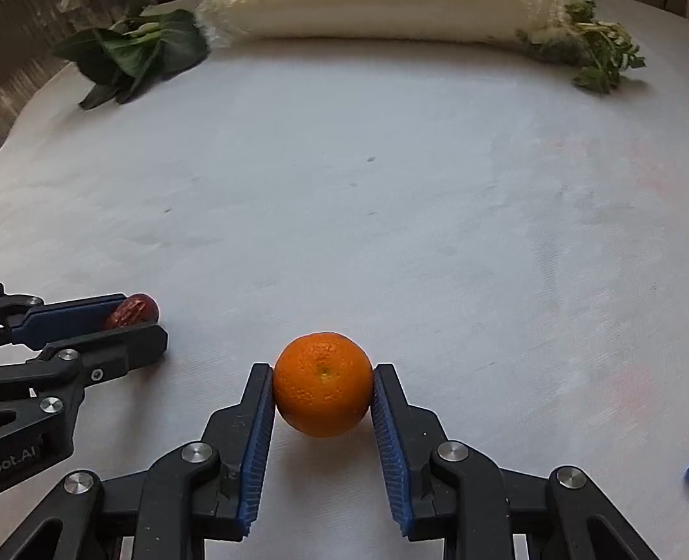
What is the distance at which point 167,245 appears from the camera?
190 mm

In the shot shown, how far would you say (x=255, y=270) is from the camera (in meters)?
0.172

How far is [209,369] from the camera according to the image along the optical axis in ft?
0.497

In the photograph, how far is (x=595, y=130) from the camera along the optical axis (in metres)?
0.180

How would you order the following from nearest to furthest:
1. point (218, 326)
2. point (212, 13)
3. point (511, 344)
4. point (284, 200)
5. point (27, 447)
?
1. point (27, 447)
2. point (511, 344)
3. point (218, 326)
4. point (284, 200)
5. point (212, 13)

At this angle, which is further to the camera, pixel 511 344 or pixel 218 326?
pixel 218 326

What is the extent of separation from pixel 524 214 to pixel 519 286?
3.6 centimetres

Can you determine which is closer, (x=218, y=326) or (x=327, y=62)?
(x=218, y=326)

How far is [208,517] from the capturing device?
0.208 feet

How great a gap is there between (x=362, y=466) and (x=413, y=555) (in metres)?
0.037

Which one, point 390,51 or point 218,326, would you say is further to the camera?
point 390,51

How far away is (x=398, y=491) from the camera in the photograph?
76mm

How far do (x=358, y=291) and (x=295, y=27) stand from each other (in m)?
0.231

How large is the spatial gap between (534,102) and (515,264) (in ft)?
0.383

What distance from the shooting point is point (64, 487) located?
0.058m

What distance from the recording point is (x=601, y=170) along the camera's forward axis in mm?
166

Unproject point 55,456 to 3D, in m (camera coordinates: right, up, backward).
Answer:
(-0.083, -0.052, -0.085)

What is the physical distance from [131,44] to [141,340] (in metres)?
0.311

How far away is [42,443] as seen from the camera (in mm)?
80

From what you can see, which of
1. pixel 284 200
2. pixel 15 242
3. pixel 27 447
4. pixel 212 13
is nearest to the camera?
pixel 27 447

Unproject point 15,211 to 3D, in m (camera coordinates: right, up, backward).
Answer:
(-0.286, 0.060, -0.254)

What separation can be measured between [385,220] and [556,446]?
11.6 cm

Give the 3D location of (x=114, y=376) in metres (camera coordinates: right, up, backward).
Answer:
(-0.086, -0.037, -0.128)
